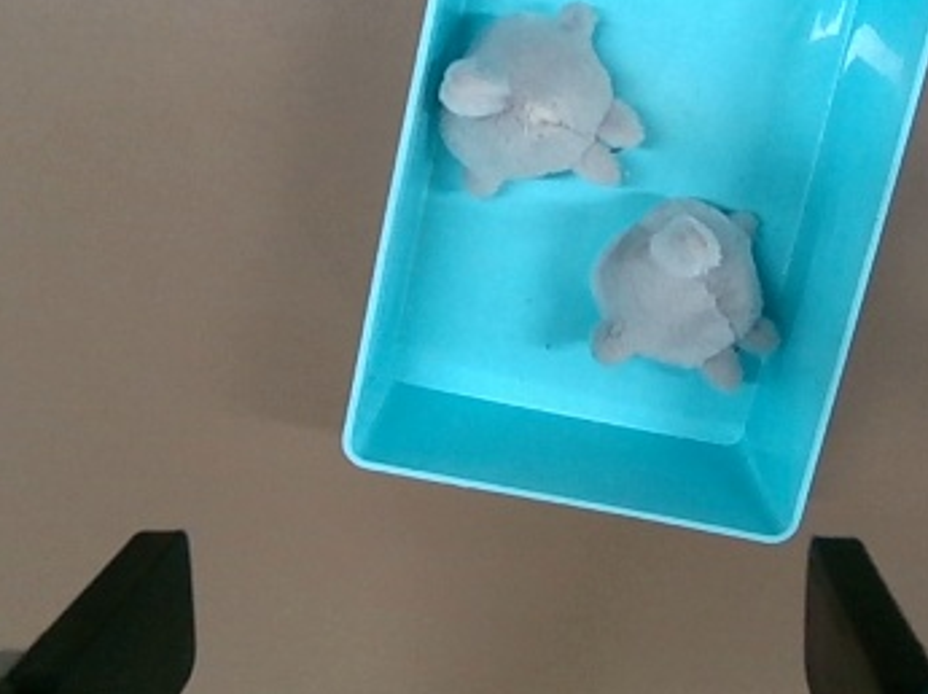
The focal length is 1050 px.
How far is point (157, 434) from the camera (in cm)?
62.9
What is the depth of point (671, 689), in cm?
67.6
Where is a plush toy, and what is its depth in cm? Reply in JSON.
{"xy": [531, 108], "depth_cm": 53.0}
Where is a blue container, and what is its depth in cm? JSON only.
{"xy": [767, 22], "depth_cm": 60.3}
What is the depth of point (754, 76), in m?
0.61
